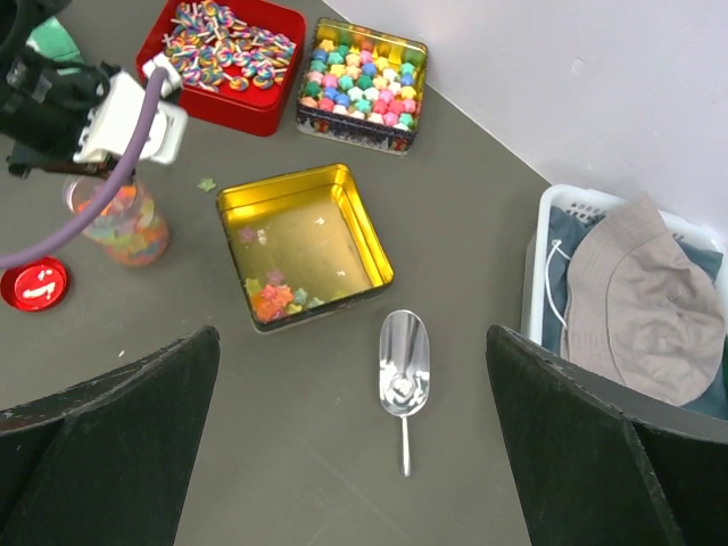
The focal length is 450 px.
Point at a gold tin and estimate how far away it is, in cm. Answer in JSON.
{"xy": [309, 256], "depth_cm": 56.6}
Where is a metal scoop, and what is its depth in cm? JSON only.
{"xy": [403, 338], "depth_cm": 50.0}
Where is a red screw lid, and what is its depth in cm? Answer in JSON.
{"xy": [34, 287], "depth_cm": 48.8}
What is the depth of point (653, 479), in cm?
6.6
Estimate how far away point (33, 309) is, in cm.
47.9
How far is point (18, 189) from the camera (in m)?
0.528
